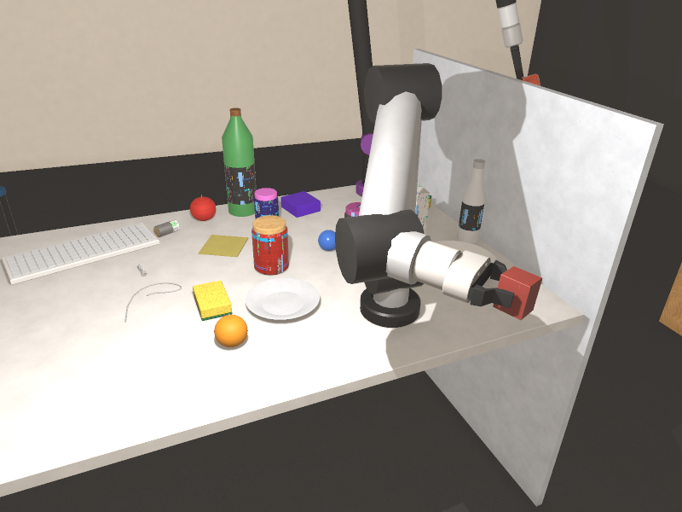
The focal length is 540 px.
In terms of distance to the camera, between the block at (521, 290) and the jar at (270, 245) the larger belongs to the jar.
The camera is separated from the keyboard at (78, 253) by five feet.
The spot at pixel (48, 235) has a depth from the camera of five feet.
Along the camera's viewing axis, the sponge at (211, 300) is four feet out.
